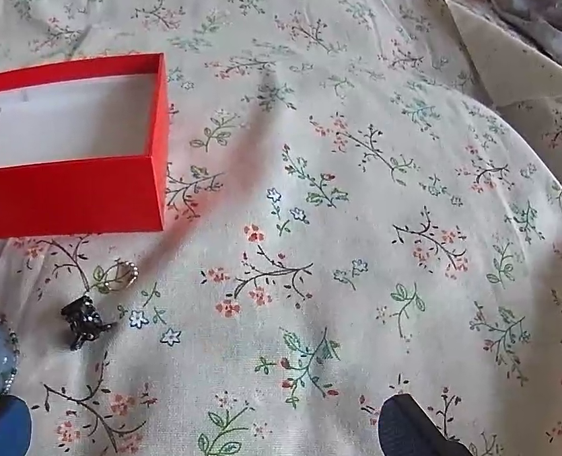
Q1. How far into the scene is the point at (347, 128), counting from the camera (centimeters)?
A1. 30.4 cm

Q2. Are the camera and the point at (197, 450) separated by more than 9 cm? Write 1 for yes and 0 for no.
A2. 1

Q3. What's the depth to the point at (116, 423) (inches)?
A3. 6.0 in

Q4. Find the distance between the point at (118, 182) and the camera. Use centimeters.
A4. 18.3 cm

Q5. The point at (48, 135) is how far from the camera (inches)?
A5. 8.1 in

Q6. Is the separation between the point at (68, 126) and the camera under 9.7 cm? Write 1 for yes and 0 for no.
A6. 0

